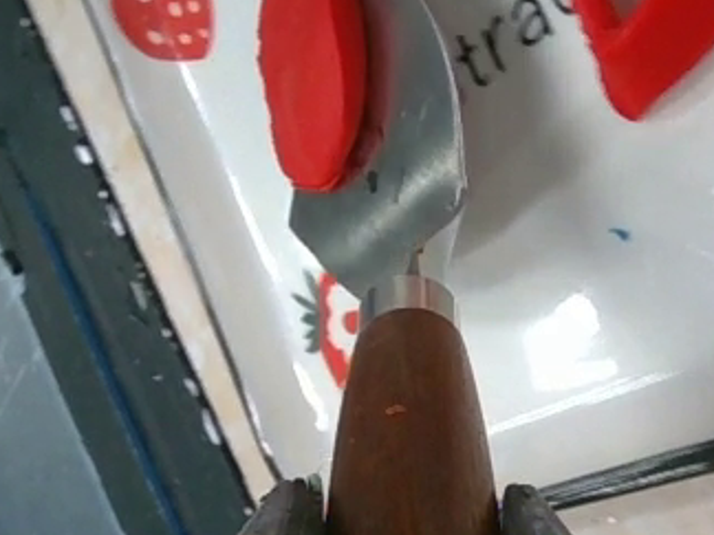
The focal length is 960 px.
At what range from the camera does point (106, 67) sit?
0.38 m

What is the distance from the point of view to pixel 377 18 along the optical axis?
227 mm

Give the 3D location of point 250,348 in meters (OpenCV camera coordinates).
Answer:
(-0.037, 0.029, 0.342)

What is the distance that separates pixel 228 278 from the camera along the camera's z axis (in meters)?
0.34

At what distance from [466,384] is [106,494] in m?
0.35

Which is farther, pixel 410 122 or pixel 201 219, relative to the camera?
pixel 201 219

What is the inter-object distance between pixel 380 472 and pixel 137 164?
0.27 metres

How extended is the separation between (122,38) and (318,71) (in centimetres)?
15.2

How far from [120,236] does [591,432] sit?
241 mm

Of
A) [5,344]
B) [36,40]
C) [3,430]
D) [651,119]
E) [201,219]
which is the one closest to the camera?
[651,119]

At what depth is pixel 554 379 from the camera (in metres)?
0.23

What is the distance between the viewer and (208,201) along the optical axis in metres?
0.34

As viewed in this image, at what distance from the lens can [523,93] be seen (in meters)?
0.22

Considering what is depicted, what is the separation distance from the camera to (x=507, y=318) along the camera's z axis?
0.24m

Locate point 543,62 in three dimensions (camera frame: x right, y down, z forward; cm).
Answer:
(4.2, -4.5, 21.4)

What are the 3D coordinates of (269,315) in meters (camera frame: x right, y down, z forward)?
(-0.029, 0.017, 0.326)

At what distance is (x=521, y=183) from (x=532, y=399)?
0.05m

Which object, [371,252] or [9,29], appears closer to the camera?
[371,252]

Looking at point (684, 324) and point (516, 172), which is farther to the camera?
point (516, 172)

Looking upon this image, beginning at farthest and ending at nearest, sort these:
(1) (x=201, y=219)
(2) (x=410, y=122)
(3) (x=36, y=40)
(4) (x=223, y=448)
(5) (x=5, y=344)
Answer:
(5) (x=5, y=344), (3) (x=36, y=40), (4) (x=223, y=448), (1) (x=201, y=219), (2) (x=410, y=122)

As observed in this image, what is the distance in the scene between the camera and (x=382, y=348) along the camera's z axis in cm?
16.0

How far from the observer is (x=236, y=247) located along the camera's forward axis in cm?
33.3

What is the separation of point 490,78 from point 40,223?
0.29 metres
